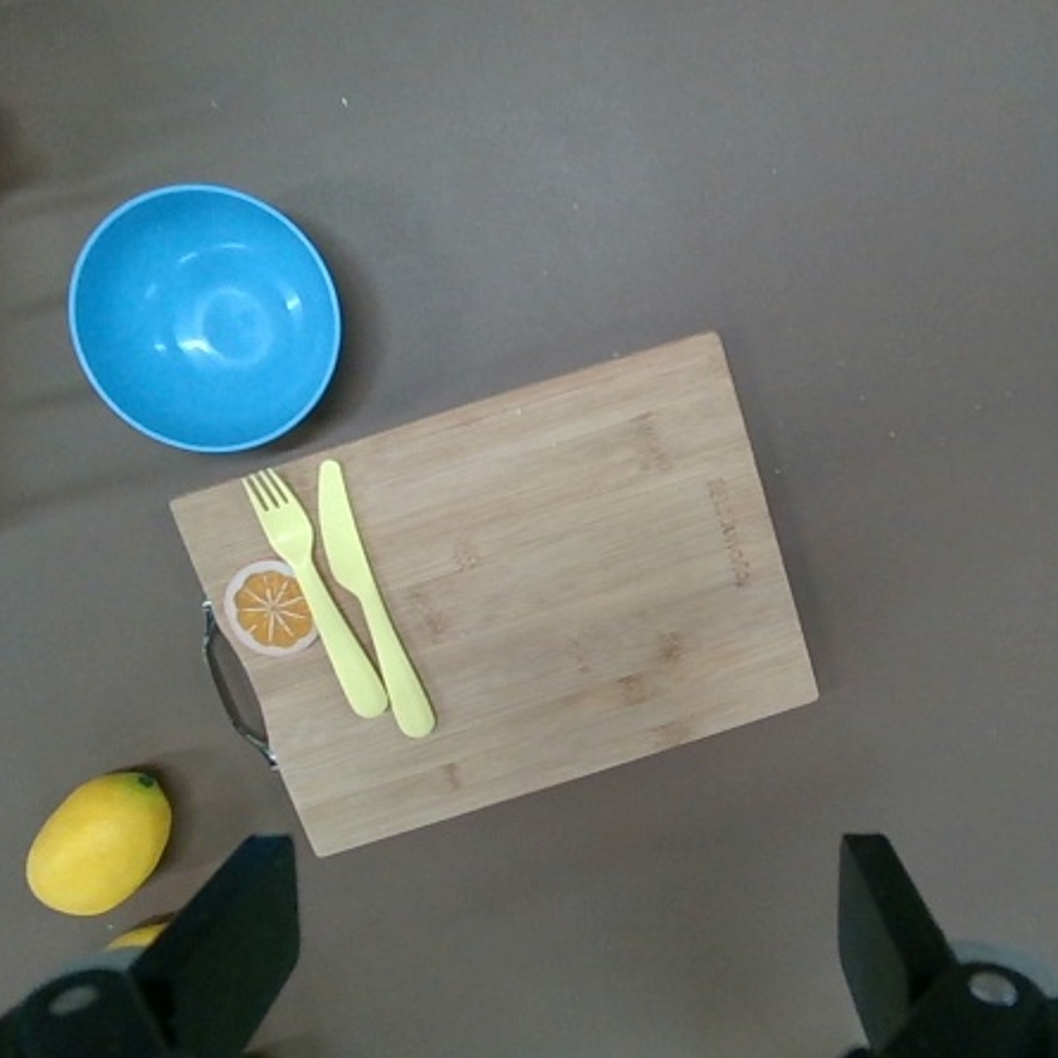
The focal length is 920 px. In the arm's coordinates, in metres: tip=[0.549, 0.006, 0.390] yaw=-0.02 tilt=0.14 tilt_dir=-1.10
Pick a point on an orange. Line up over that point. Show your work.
Orange: at (269, 614)
Where the gripper would land: (566, 479)
Gap right in the picture ≈ -0.176 m
Gap up in the picture ≈ -0.073 m
Picture right, in the arm's axes = (cos(yaw), sin(yaw)) = (cos(-0.02), sin(-0.02)) = (1.000, -0.020)
Picture up, in the arm's axes = (-sin(yaw), cos(yaw)) = (0.020, 1.000)
Move = gap right * picture right + gap up * picture up = -0.176 * (1.000, -0.020) + (-0.073) * (0.020, 1.000) = (-0.177, -0.069) m
New position = tip + move = (0.549, 0.006) + (-0.177, -0.069) = (0.372, -0.063) m
Distance to move = sqrt((-0.177)^2 + (-0.069)^2) = 0.190 m
Lined up before moving (within 0.02 m)? 0.190 >= 0.02, so no
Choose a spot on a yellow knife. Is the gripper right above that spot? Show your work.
Yellow knife: at (338, 526)
Where the gripper would land: (566, 479)
Gap right in the picture ≈ -0.132 m
Gap up in the picture ≈ -0.023 m
Picture right, in the arm's axes = (cos(yaw), sin(yaw)) = (cos(-0.02), sin(-0.02)) = (1.000, -0.020)
Picture up, in the arm's axes = (-sin(yaw), cos(yaw)) = (0.020, 1.000)
Move = gap right * picture right + gap up * picture up = -0.132 * (1.000, -0.020) + (-0.023) * (0.020, 1.000) = (-0.132, -0.020) m
New position = tip + move = (0.549, 0.006) + (-0.132, -0.020) = (0.417, -0.014) m
Distance to move = sqrt((-0.132)^2 + (-0.020)^2) = 0.134 m
Lined up (within 0.02 m)? 0.134 >= 0.02, so no
